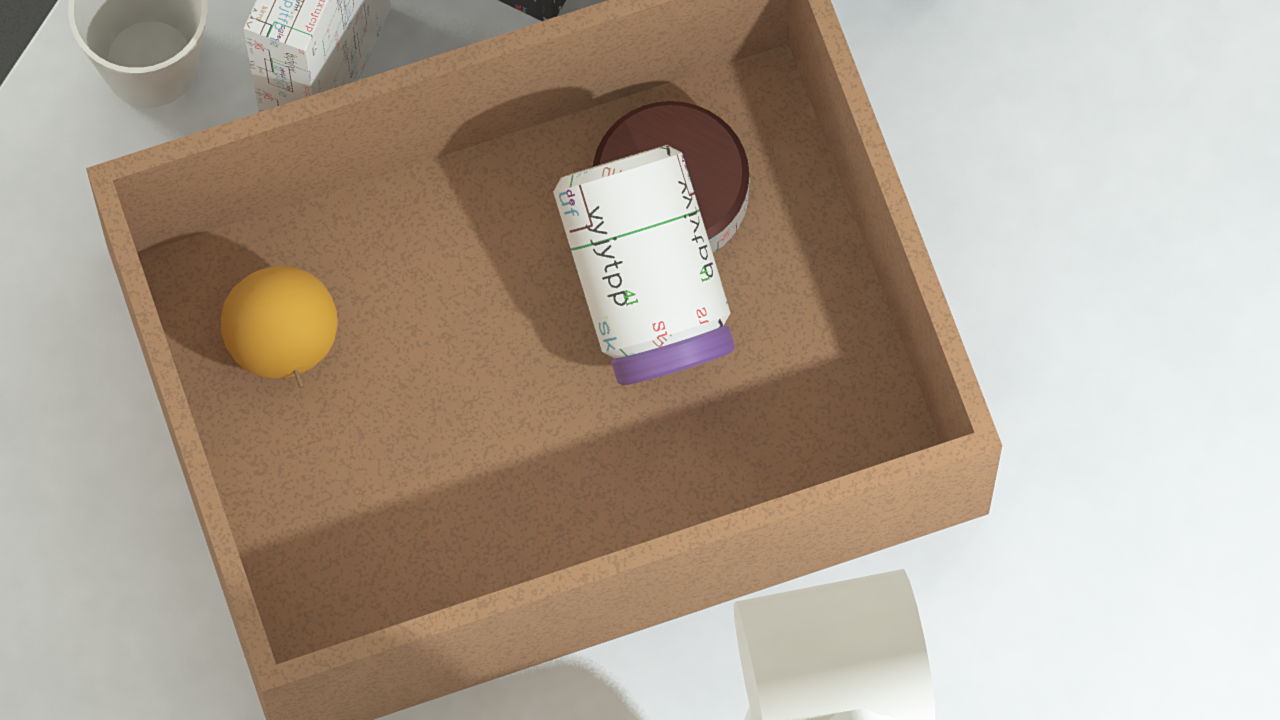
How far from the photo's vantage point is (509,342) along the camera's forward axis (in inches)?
119.08

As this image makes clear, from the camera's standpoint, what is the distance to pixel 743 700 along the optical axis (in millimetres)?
2964

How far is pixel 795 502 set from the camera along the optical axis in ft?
9.426

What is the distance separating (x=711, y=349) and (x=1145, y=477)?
9.79 inches

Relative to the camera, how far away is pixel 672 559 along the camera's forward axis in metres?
2.871

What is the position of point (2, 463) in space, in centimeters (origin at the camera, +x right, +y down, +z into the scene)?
(-34.2, 5.5, 300.6)

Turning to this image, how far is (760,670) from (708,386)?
0.748m

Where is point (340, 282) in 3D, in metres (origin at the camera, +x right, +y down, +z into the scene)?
(-0.162, -0.042, 3.036)

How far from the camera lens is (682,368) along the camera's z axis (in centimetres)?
294.4

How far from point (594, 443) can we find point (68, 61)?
0.365m

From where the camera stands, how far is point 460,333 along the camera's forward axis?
3.026m

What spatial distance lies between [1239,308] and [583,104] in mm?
373

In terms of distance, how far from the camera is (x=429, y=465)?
9.850 feet

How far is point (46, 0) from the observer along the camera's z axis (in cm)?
387.9
